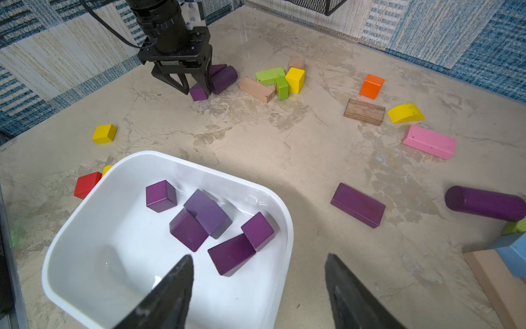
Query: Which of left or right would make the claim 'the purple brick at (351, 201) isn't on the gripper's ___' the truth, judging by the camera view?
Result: left
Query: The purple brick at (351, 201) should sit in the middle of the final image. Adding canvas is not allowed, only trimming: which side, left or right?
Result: left
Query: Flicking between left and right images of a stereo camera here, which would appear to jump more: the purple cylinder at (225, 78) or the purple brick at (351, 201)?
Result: the purple brick
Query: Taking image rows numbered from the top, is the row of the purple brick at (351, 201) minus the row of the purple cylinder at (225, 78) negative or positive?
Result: positive
